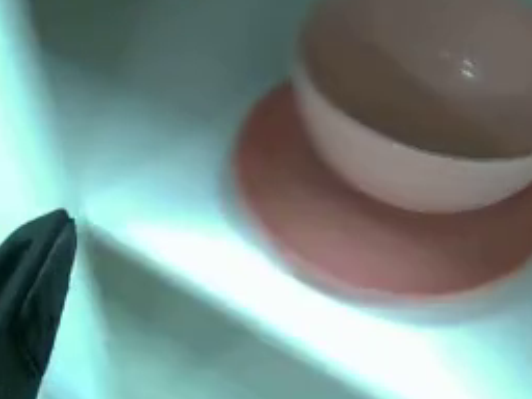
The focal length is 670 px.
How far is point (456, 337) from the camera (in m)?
0.308
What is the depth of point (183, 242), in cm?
33.4
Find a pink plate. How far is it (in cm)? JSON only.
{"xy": [379, 250], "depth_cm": 31.6}
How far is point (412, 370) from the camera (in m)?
0.298
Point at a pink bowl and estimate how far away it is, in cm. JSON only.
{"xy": [443, 82], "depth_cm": 35.4}
